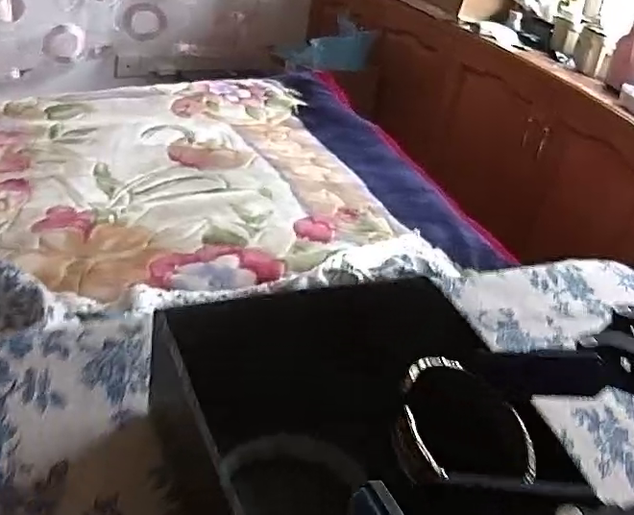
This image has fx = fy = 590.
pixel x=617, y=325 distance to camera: 0.22 m.
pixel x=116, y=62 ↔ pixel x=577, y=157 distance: 1.52 m.
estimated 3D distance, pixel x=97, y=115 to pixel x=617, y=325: 1.13 m.
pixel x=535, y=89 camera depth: 1.46 m.
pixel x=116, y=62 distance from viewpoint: 1.94 m.
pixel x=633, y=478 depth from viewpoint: 0.28 m.
